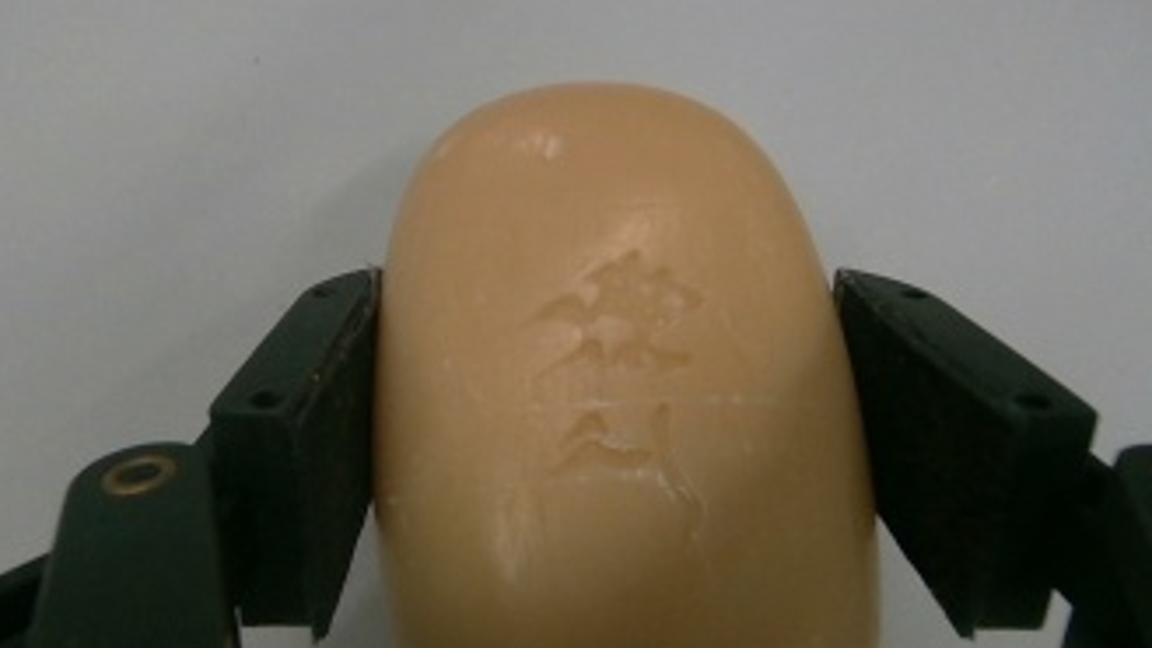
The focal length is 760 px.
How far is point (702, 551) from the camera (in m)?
0.073
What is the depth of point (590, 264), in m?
0.084
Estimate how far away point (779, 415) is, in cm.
7.9
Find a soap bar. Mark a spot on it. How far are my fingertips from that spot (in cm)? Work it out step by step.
Where the fingertips would meet: at (593, 331), depth: about 11.4 cm
Soap bar: at (625, 502), depth: about 7.4 cm
Ahead = object depth - fingertip depth = 7.4 - 11.4 = -4.0 cm
Right of the fingertips: about 0.0 cm
Down from the fingertips: about 1.4 cm
Distance = sqrt(ahead^2 + right^2 + down^2) = sqrt((-4.0)^2 + 0.0^2 + 1.4^2) = 4.2 cm
